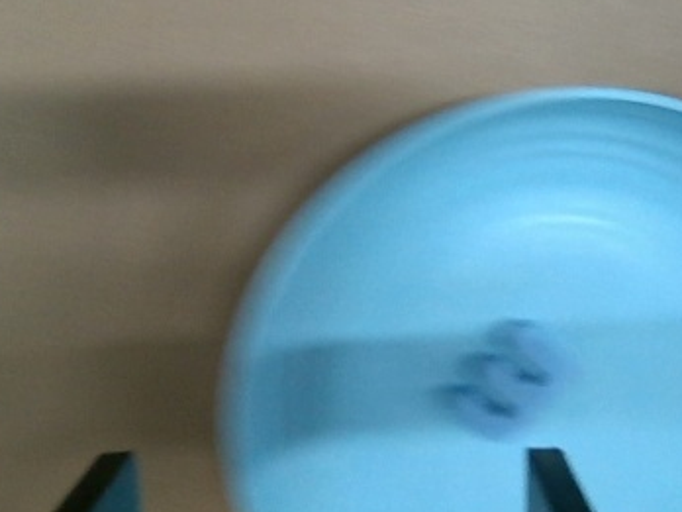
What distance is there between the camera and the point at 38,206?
0.234 meters

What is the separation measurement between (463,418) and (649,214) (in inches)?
3.34

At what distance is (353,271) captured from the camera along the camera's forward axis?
228 mm

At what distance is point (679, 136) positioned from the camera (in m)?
0.210

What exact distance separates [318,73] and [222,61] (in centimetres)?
2.8

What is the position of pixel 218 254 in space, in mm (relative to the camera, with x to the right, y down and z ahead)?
(-37, -1, 236)

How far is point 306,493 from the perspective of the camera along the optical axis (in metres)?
0.241

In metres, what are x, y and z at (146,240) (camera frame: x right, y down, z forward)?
(-0.059, -0.005, 0.235)

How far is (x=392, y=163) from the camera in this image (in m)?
0.206

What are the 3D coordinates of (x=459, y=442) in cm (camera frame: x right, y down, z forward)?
(3.8, 5.9, 24.5)

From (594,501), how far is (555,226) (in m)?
0.093

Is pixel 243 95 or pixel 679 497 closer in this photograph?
pixel 243 95

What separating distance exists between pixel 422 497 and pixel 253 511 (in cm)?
5.5

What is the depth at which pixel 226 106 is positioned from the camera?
22.5 cm

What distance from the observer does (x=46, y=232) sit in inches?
9.28

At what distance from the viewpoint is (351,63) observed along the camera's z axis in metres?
0.221

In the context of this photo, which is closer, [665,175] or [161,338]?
[665,175]

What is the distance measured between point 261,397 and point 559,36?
0.138m

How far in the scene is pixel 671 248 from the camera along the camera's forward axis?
0.747 ft

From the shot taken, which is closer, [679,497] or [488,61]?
[488,61]

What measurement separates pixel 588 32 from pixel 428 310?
0.097 m
